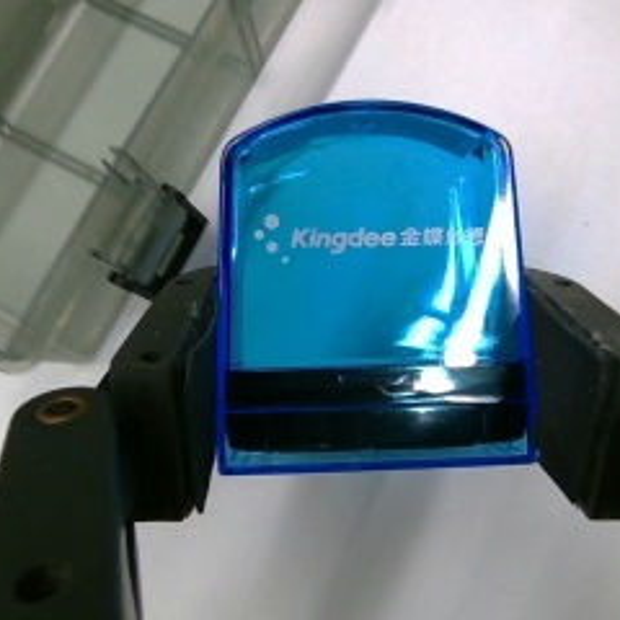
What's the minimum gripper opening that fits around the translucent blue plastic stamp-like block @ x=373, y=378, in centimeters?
4.5 centimeters.
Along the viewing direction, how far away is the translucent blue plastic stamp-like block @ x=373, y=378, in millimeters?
81 millimeters.
